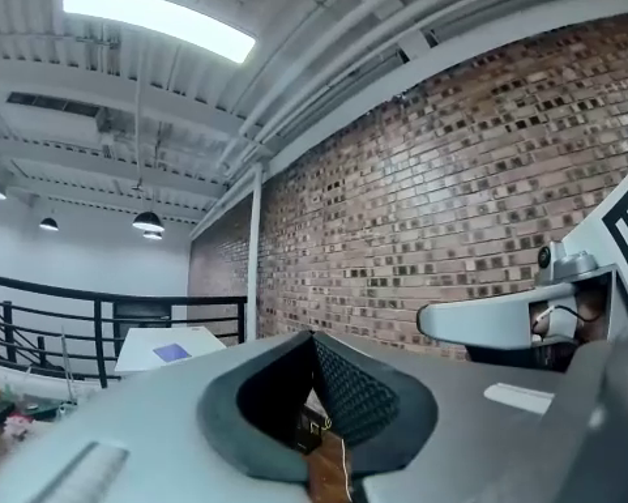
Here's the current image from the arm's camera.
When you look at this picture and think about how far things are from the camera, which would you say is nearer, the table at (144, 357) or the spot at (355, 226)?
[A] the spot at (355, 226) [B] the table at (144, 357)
[B]
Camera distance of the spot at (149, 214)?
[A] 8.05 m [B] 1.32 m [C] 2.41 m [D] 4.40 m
[C]
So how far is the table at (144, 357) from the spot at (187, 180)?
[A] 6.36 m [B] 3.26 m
[B]
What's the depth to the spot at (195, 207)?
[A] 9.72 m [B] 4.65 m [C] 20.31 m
[B]
